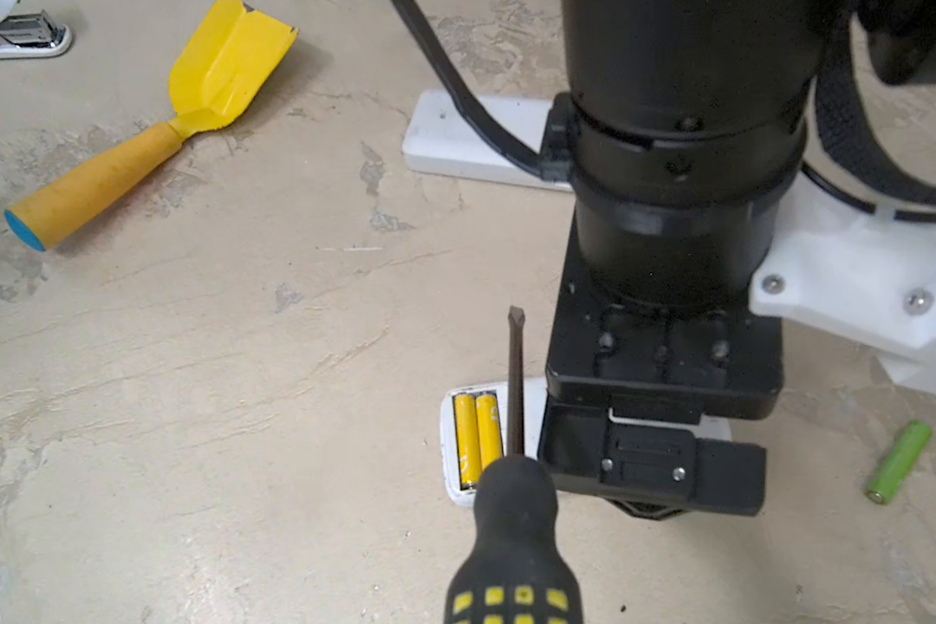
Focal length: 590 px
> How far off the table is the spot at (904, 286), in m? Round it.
It's 0.13 metres up.
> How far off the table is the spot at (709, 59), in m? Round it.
Its height is 0.20 metres.
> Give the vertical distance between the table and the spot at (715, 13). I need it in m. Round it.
Its height is 0.20 metres.
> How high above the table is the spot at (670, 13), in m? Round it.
Its height is 0.20 metres.
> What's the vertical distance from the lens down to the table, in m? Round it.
It's 0.27 metres up.
